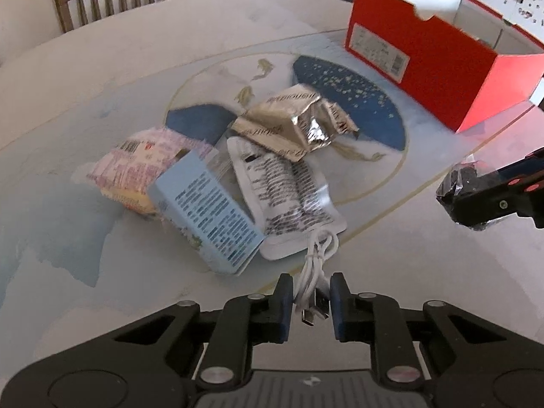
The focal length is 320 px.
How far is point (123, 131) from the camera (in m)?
0.255
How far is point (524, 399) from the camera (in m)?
0.043
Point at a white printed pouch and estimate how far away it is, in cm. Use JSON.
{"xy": [288, 194], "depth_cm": 21.8}
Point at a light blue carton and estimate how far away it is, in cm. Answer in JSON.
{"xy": [212, 215], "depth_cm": 17.0}
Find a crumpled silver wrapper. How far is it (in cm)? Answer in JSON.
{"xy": [296, 126], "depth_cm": 22.6}
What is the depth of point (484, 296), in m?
0.214
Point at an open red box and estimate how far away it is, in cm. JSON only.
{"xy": [441, 63], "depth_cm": 29.9}
